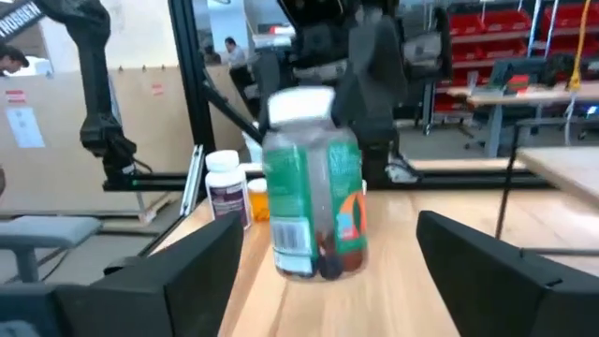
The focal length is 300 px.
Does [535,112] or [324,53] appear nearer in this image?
[324,53]

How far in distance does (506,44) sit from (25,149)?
507.3cm

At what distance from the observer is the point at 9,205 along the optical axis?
227.1 centimetres

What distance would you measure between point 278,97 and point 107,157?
0.666 metres

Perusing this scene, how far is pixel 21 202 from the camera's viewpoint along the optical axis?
2.259m

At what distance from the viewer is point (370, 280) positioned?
378mm

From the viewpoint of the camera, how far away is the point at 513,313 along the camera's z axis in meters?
0.065

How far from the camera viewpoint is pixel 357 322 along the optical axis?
12.52 inches

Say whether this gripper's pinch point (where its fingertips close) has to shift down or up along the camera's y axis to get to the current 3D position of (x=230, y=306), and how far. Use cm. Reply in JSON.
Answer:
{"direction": "down", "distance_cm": 14.1}

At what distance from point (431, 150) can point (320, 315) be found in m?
3.261

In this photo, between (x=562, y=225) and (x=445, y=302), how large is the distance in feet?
1.687

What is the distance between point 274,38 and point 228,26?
2.247 meters

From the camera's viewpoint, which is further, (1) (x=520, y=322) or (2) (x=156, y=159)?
(2) (x=156, y=159)

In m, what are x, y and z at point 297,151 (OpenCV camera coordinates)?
(-0.002, -0.011, 0.170)

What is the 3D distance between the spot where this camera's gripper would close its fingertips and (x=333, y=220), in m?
0.067

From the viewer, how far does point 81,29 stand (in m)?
0.612

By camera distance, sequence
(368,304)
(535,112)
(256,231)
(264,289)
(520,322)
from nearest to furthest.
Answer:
(520,322) < (368,304) < (264,289) < (256,231) < (535,112)

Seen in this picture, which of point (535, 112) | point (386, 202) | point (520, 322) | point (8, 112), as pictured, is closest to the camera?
point (520, 322)

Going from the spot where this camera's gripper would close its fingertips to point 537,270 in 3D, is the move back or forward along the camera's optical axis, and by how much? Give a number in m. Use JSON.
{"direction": "back", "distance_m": 0.046}

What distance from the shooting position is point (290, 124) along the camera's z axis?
0.179 metres

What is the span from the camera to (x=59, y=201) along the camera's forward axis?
2249 mm

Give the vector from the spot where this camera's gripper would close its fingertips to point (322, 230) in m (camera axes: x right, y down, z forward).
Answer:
(0.002, 0.016, 0.065)

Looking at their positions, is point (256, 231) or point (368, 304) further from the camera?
point (256, 231)

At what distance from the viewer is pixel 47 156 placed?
6.972ft

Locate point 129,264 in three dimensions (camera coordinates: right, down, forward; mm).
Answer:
(-242, 133, 424)

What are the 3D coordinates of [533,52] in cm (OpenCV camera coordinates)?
(294.4, -148.7, 379.2)

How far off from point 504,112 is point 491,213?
261.1cm
